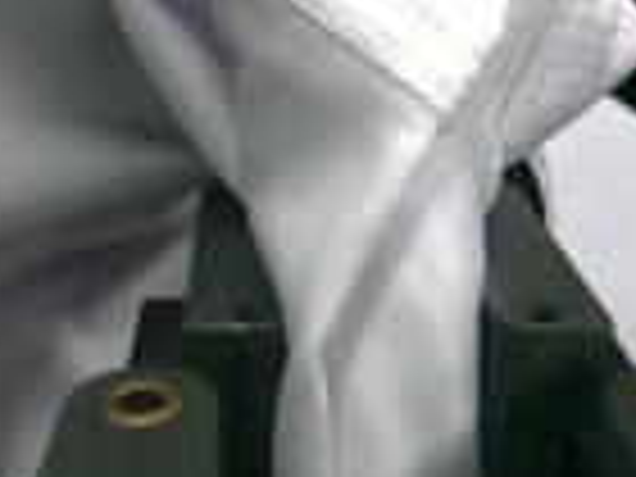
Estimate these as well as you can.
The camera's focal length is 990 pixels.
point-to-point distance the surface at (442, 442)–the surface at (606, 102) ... 0.548 m
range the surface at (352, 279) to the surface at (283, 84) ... 0.018 m
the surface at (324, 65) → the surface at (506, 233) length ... 0.024 m
